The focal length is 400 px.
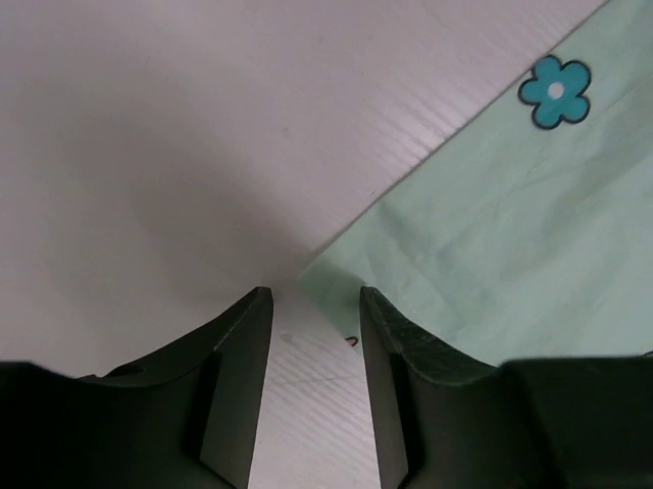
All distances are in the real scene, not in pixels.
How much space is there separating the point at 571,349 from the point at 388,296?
0.080 metres

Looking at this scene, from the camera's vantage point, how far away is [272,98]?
0.446ft

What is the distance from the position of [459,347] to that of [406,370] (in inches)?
3.83

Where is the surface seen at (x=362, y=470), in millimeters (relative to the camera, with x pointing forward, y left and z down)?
(172, -14, 95)

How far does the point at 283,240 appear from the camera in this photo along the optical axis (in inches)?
5.80

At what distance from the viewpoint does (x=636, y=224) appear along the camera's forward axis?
0.495ft

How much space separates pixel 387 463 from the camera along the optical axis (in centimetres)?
8.0

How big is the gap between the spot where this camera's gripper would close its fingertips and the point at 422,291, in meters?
0.042

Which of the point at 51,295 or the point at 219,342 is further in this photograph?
the point at 51,295

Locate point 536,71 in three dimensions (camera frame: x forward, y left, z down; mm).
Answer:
(137, -72, -62)

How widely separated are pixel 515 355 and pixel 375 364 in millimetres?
91

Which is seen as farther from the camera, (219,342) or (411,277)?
(411,277)

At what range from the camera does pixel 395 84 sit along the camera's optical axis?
5.38 inches

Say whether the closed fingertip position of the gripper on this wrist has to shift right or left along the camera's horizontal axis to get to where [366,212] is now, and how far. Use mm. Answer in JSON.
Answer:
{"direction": "right", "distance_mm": 19}

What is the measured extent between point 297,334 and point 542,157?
11.3 centimetres

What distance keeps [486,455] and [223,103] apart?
0.130 meters

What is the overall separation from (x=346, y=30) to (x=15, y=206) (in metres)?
0.131

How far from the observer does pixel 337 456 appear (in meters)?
0.170

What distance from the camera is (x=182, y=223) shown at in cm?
14.4

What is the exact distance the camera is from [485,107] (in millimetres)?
140

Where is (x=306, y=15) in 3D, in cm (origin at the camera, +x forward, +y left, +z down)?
(13.1, 0.7, -7.7)

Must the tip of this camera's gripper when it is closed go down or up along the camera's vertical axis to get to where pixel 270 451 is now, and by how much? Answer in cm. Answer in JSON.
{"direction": "down", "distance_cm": 6.9}

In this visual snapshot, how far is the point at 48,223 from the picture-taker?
142 millimetres

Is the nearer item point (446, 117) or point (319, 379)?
point (446, 117)

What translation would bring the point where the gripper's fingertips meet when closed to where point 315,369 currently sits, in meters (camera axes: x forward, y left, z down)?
(0.010, 0.000, 0.031)
